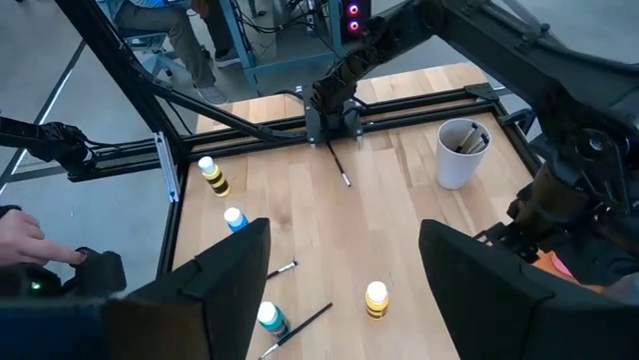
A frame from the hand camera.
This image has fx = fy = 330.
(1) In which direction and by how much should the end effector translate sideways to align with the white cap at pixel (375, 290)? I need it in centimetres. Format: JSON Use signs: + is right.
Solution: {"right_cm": 6.8}
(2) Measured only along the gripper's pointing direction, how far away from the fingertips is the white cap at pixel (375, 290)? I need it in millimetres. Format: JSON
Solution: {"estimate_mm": 264}
